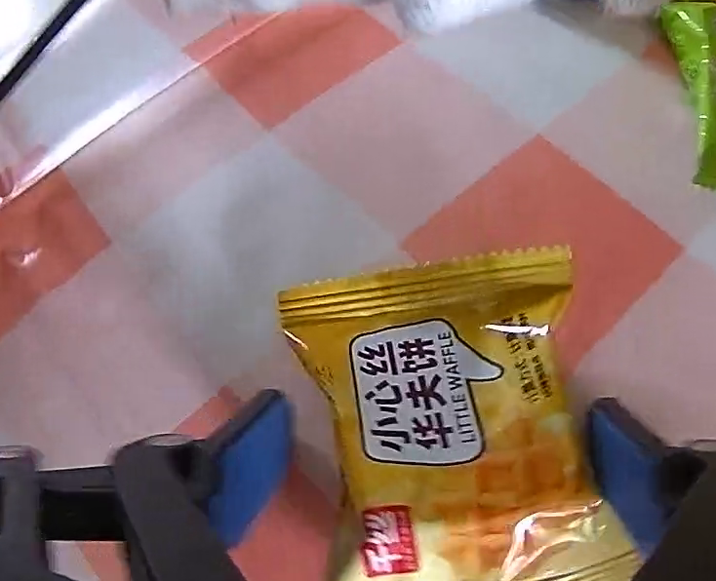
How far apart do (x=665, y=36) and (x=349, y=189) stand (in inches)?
4.82

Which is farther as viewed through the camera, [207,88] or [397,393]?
[207,88]

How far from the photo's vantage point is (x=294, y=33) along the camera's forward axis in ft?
0.744

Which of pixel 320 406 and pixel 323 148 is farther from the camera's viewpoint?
pixel 323 148

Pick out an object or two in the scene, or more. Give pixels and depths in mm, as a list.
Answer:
- pink-and-white checked tablecloth [87,198]: 201 mm

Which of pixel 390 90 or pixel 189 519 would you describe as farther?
pixel 390 90

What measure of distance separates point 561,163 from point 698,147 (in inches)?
1.56

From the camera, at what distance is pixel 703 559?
0.064 meters

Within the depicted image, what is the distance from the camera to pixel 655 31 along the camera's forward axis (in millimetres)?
220

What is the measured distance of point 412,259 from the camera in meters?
0.184

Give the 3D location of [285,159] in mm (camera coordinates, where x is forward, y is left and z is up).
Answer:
(203, 21, 37)

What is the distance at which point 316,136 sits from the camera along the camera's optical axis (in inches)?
8.10

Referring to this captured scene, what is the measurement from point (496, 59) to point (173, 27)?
0.363ft

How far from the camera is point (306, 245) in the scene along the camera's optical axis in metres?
0.189

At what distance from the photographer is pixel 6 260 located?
0.194 metres

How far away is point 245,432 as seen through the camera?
0.381ft

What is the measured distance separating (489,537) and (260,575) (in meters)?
0.051

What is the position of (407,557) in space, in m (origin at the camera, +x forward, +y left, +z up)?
(0.139, -0.009, -0.054)
